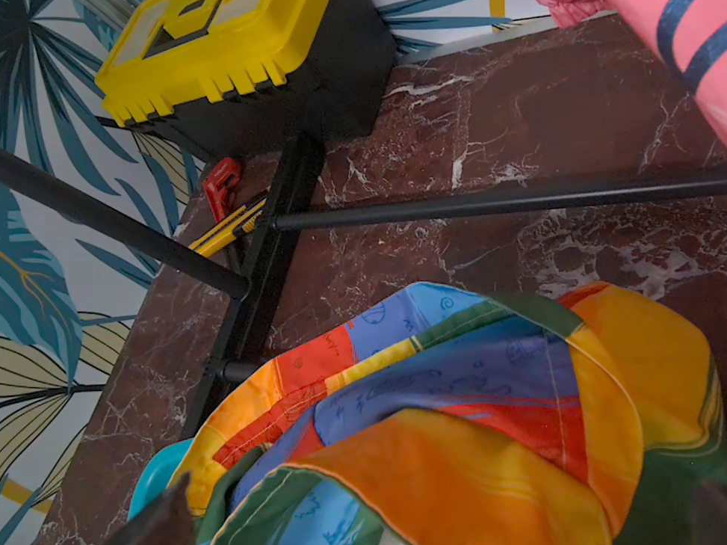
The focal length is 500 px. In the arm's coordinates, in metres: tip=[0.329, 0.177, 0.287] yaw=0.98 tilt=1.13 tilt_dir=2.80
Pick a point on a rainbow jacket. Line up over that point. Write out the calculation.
Rainbow jacket: pixel (479, 450)
Spot straight below the gripper: (556, 544)
Gap right in the picture: about -0.021 m
Gap up in the picture: about 0.024 m
Picture right, in the arm's axes = (cos(yaw), sin(yaw)) = (cos(0.98), sin(0.98)) = (0.557, 0.830)
Picture up, in the arm's axes = (-sin(yaw), cos(yaw)) = (-0.830, 0.557)
Move = gap right * picture right + gap up * picture up = -0.021 * (0.557, 0.830) + 0.024 * (-0.830, 0.557) = (-0.032, -0.004) m
New position = tip + move = (0.329, 0.177) + (-0.032, -0.004) = (0.297, 0.173) m
Length of the move = sqrt((-0.032)^2 + (-0.004)^2) = 0.032 m
Lined up to begin with (within 0.02 m)? 0.032 >= 0.02, so no
